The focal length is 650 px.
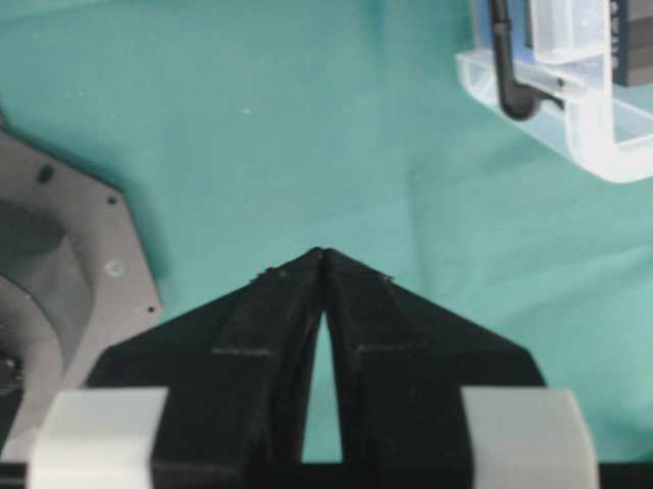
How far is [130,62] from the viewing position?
380 millimetres

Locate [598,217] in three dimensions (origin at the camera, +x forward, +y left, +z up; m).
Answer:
(0.474, -0.207, 0.016)

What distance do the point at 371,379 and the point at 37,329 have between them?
0.317 metres

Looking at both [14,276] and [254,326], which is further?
[14,276]

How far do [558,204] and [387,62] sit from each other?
0.166m

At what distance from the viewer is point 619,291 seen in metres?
0.504

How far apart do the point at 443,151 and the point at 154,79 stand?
191 mm

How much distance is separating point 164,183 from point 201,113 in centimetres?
5.1

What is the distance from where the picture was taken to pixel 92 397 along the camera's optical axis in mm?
80

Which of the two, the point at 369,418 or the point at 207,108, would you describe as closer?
the point at 369,418

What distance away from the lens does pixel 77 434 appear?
0.075 meters

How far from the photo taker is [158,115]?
0.395m

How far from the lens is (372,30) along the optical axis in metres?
0.393

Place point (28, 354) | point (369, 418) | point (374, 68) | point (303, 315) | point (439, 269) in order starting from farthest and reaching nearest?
1. point (439, 269)
2. point (374, 68)
3. point (28, 354)
4. point (303, 315)
5. point (369, 418)

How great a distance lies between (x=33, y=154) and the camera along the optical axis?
37.9 centimetres

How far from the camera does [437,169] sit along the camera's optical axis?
43.9 centimetres

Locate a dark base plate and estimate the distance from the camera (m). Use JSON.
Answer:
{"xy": [61, 295], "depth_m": 0.409}

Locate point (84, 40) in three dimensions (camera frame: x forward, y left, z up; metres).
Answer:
(0.371, 0.133, 0.114)
